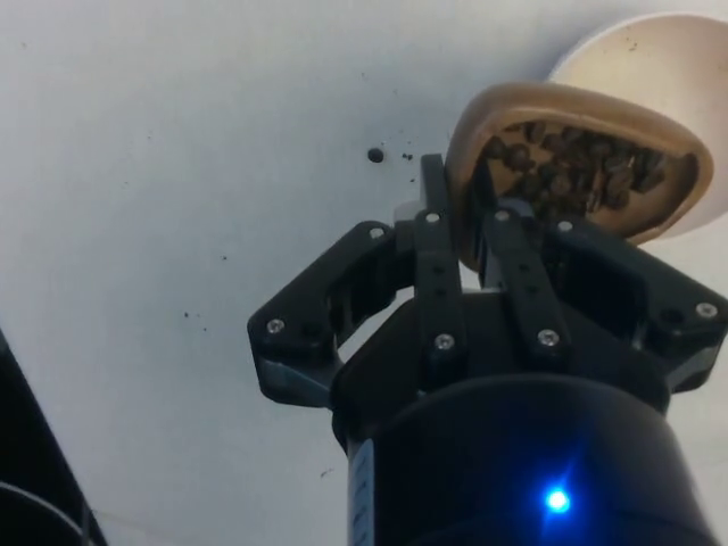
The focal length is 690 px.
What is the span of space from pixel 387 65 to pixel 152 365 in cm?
29.6

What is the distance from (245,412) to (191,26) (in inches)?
11.69

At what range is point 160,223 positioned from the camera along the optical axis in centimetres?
45.7

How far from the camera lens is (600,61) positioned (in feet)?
1.174

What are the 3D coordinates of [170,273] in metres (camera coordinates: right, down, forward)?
(-0.136, -0.008, 0.480)

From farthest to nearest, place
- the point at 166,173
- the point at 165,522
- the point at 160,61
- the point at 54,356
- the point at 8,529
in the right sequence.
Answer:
1. the point at 8,529
2. the point at 165,522
3. the point at 54,356
4. the point at 166,173
5. the point at 160,61

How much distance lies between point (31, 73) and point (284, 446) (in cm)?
33.0

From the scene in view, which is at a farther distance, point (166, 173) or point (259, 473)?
point (259, 473)

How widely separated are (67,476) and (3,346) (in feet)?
0.513

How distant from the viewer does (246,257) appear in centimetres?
46.4

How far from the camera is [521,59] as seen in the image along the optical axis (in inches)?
14.52

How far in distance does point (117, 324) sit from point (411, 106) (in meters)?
0.276

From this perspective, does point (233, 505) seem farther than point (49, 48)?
Yes

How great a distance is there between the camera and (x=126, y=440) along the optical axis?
0.589 meters

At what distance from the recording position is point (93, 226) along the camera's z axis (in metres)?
0.465

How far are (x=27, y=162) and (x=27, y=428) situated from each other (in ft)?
0.933

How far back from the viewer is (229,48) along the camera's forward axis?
1.258 ft

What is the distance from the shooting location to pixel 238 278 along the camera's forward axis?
18.70 inches

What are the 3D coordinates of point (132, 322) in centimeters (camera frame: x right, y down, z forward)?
(-17.2, 2.7, 51.1)

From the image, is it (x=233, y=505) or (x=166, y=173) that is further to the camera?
(x=233, y=505)

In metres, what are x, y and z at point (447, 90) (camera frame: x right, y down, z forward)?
(0.044, -0.108, 0.382)

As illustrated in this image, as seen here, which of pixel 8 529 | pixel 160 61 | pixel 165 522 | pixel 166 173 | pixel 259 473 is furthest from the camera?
pixel 8 529

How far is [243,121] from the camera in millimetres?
407
